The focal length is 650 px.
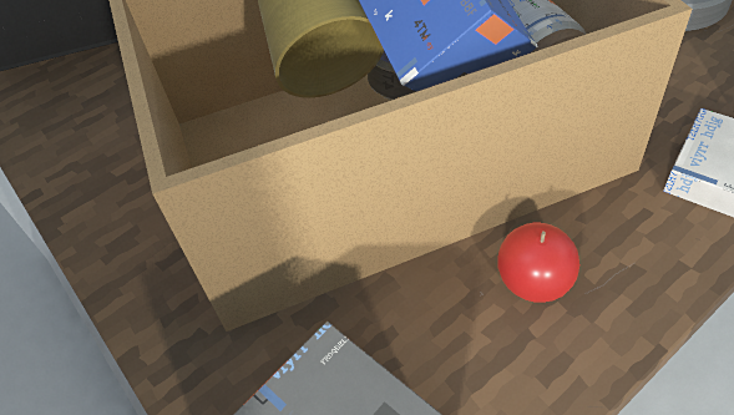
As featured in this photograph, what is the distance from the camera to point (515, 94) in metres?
0.438

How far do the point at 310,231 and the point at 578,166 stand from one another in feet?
0.761

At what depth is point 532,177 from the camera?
520mm

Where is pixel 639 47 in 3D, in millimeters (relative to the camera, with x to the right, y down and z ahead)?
(193, -113, 452)

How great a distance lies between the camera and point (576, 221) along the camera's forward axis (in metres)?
0.548

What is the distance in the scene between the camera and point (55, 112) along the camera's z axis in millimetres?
698

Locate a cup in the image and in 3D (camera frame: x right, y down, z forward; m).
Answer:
(305, 5), at (-0.045, -0.148, 0.468)

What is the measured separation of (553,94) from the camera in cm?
45.4

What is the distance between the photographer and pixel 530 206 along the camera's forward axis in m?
0.550

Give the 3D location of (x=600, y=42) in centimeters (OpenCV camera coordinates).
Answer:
(15.8, -11.1, 43.3)

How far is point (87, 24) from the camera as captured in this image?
0.721m

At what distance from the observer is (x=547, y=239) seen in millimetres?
473

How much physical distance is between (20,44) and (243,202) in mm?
467
